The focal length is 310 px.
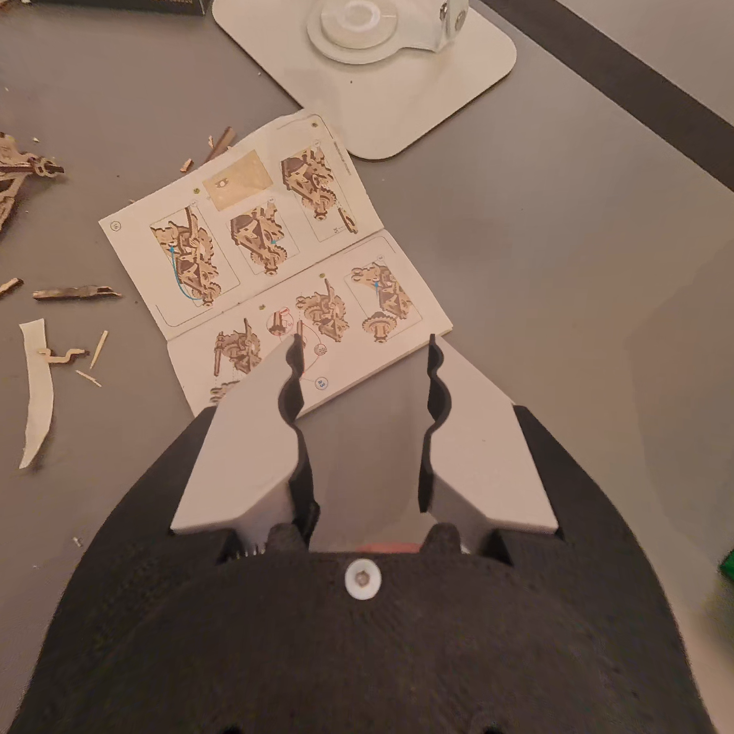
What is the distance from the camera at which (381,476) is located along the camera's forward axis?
182mm

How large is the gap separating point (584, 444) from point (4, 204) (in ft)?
1.366

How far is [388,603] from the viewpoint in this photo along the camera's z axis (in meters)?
0.047

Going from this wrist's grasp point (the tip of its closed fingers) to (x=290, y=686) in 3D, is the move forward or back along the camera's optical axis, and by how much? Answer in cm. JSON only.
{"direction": "back", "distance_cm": 11.3}

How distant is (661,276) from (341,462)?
0.243 metres

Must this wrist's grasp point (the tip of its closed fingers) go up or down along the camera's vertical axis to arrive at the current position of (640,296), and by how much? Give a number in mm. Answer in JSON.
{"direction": "up", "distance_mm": 31}

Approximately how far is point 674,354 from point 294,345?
234mm

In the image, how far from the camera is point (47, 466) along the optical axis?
0.186m

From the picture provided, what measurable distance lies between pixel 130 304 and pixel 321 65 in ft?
0.780

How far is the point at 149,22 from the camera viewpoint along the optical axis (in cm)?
26.5

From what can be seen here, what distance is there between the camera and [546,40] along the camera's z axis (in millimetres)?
253

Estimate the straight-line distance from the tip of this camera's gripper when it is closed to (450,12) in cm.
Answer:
25.1

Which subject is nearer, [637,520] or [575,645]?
[575,645]

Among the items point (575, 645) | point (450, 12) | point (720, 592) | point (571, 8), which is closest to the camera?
point (575, 645)

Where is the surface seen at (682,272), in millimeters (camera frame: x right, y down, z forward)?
(211, -63, 206)

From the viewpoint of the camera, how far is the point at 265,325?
7.96 inches

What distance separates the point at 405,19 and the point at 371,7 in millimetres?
30

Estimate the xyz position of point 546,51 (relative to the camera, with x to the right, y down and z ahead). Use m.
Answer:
(0.146, -0.257, 0.250)

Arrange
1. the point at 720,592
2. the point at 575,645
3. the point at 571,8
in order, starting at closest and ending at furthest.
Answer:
the point at 575,645, the point at 720,592, the point at 571,8

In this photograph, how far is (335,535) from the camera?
17.5 centimetres

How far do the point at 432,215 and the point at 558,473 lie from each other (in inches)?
7.83

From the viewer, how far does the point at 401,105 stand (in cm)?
23.7

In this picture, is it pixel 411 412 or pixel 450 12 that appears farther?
pixel 450 12

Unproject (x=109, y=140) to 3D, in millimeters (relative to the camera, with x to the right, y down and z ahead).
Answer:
(-199, -176, 239)

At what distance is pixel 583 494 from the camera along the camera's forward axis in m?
0.067

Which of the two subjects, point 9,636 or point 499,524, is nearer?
point 499,524

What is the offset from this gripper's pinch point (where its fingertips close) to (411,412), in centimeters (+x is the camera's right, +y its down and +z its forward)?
(2.7, 4.3, 3.7)
